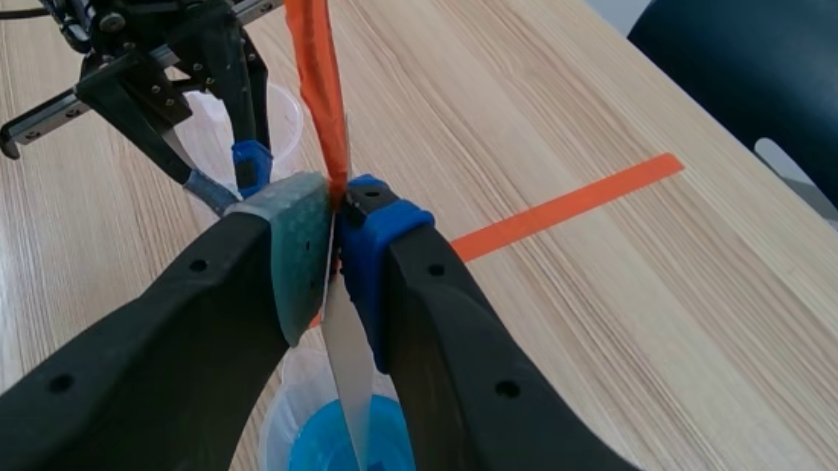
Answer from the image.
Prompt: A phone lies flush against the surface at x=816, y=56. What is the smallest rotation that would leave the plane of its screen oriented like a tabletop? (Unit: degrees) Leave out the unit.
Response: 50

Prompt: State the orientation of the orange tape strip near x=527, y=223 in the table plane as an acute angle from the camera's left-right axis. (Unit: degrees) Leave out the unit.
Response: 26

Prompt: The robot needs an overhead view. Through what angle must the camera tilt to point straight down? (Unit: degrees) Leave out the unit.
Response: 32

